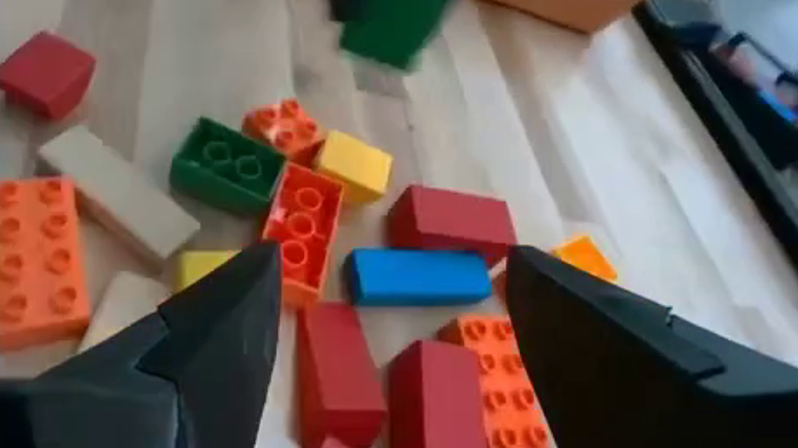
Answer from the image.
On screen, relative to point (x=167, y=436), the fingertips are higher.
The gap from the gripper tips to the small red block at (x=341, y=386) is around 5.3 inches.
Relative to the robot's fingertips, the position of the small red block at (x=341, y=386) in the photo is lower.
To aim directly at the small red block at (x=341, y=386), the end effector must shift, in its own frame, down.
